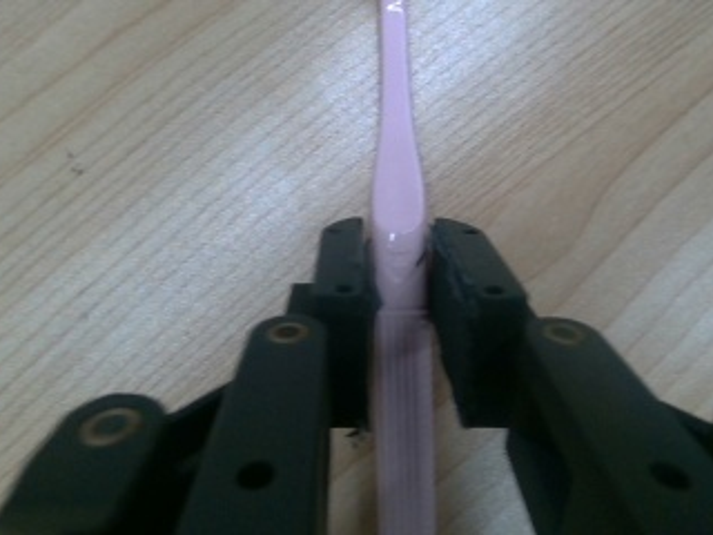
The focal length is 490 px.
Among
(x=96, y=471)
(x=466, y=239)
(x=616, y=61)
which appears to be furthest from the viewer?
(x=616, y=61)

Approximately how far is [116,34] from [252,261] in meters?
0.061

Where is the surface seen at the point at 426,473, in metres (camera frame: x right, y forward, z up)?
(0.014, 0.097, -0.041)

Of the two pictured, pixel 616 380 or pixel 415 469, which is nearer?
pixel 616 380

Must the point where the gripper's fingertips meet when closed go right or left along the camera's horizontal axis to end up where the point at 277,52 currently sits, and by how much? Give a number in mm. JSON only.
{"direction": "left", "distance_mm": 25}

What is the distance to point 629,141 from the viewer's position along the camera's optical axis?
0.112 metres

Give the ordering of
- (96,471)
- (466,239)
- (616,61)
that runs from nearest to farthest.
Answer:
1. (96,471)
2. (466,239)
3. (616,61)

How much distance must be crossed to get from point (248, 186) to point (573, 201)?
76 mm

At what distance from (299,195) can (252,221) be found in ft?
0.041

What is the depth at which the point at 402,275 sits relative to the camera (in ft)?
0.315

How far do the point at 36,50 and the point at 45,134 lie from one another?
0.019 m

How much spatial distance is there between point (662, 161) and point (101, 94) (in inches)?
5.20

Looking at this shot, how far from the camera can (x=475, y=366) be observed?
79 millimetres

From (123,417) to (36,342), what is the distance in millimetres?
69

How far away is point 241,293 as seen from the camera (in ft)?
0.371

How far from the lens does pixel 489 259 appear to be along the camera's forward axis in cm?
8.5

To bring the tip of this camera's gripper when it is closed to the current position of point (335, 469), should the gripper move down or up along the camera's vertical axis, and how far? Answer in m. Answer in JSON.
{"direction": "down", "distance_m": 0.047}

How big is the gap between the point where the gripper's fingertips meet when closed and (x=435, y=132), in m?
0.029

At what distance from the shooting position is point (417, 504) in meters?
0.097

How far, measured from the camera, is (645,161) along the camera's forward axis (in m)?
0.112

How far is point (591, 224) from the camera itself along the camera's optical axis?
113mm

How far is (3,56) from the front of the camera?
0.112m

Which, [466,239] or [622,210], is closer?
[466,239]

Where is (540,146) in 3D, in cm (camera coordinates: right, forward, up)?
(4.3, 11.2, 2.8)

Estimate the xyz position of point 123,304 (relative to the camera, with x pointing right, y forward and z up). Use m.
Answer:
(-0.054, 0.113, -0.009)

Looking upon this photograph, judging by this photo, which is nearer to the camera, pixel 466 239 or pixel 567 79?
pixel 466 239

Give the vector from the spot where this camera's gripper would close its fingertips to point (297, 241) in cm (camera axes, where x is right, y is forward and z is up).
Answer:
(-2.1, 0.5, 0.1)
